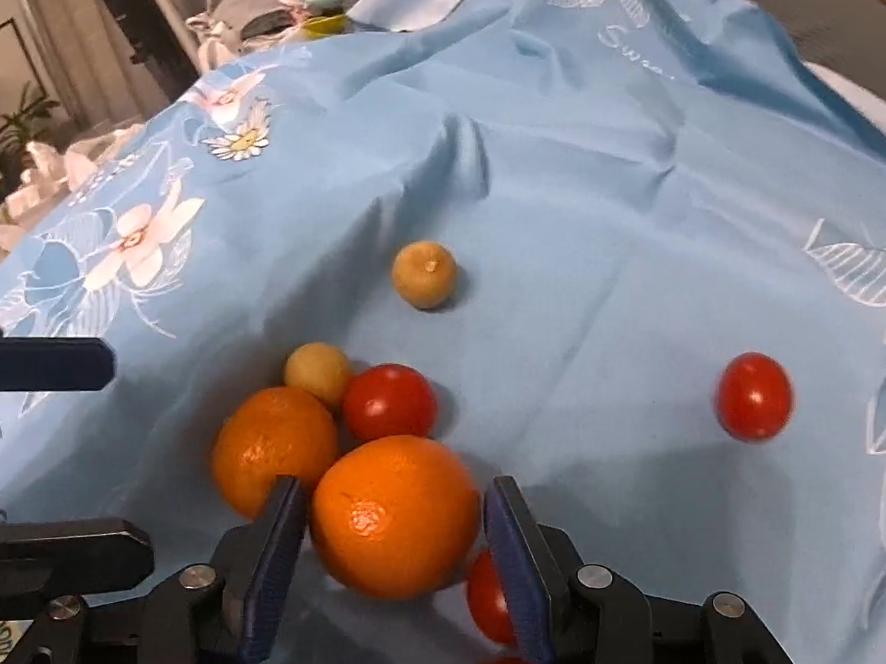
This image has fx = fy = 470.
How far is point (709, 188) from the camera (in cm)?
18.0
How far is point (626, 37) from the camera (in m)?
0.343
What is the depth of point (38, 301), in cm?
23.4
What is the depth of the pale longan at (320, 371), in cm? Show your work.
True size ≈ 2.3 cm
Edge pixels: (290, 353), (346, 386)
Apparent size = √((346 − 290)² + (386 − 353)²) = 65 px
Distance = focal length × true size / apparent size = 470 × 2.3 / 65 = 16.6 cm
